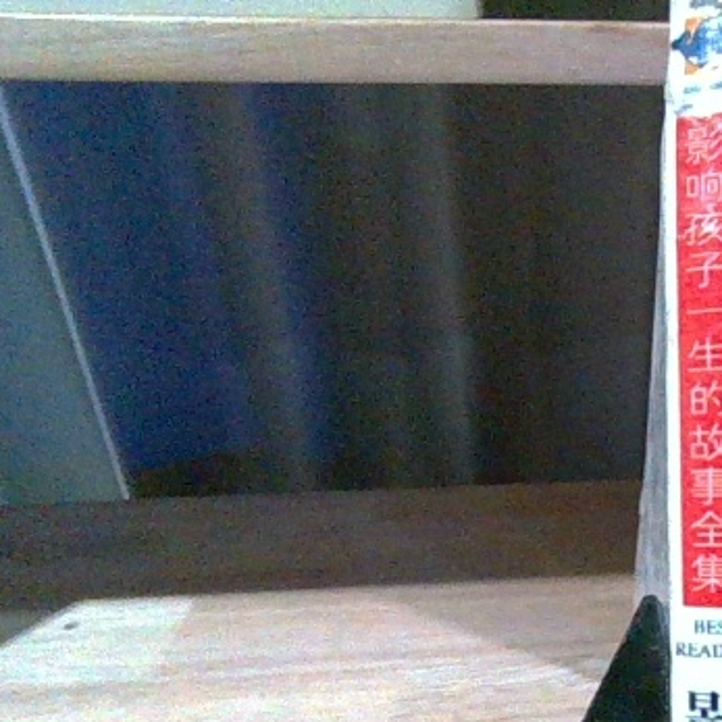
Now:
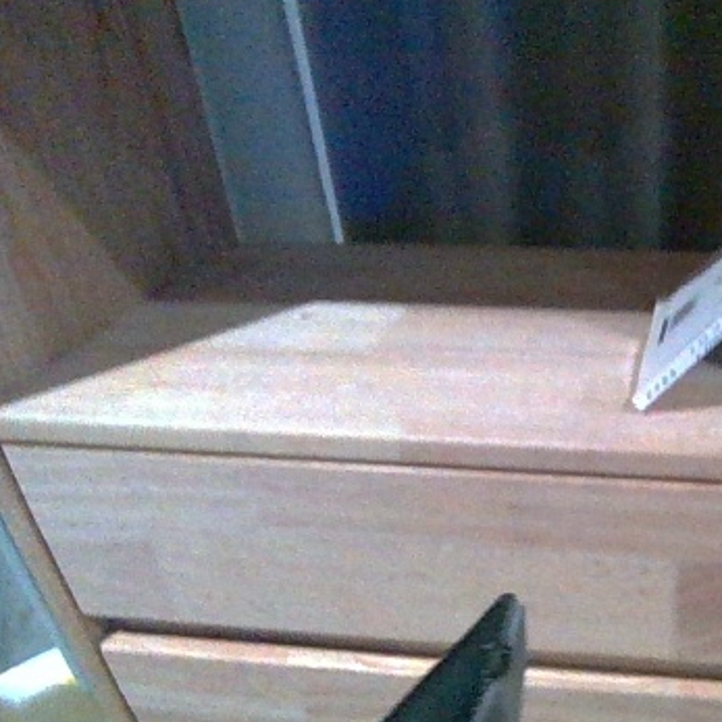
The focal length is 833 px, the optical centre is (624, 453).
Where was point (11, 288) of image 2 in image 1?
out of view
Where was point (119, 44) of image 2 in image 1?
out of view
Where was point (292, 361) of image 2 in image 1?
[56, 705]
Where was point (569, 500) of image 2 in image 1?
out of view
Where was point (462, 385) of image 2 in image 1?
[262, 721]
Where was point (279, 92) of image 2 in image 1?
[35, 335]
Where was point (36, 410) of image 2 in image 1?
out of view
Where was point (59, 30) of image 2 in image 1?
out of view
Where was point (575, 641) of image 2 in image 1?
out of view
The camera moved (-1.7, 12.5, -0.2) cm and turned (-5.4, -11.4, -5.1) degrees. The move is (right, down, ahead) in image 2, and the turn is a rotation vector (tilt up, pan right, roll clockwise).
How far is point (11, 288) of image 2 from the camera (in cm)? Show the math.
In image 1: out of view, so can't triangulate
Estimated depth ≈ 47.4 cm
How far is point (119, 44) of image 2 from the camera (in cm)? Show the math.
In image 1: out of view, so can't triangulate
Estimated depth ≈ 54.4 cm
